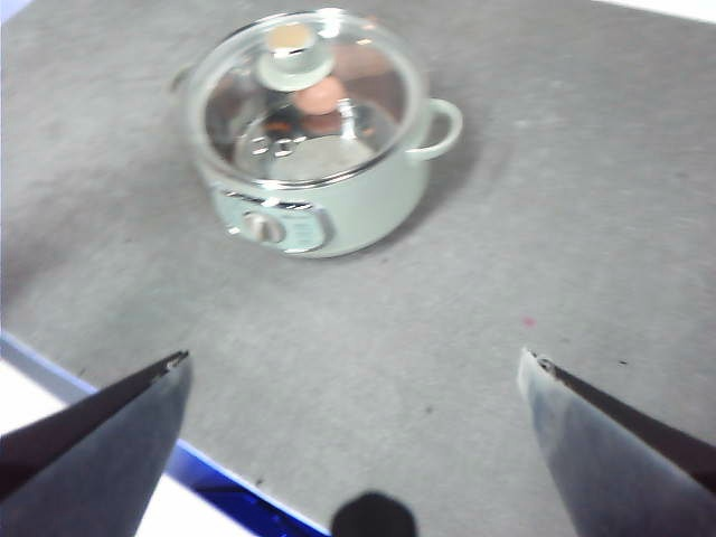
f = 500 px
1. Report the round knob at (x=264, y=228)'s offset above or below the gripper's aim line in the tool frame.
Down 2.5 inches.
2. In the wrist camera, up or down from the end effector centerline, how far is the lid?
Up 2.7 inches.
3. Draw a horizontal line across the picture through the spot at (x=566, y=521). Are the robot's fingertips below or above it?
Above.
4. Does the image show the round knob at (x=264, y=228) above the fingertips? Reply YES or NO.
YES.
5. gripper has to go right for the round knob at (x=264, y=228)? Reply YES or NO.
NO.
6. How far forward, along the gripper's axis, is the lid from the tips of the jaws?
14.6 inches.
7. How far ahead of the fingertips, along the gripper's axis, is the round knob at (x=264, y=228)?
13.1 inches.
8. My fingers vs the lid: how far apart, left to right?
Left 1.8 inches.
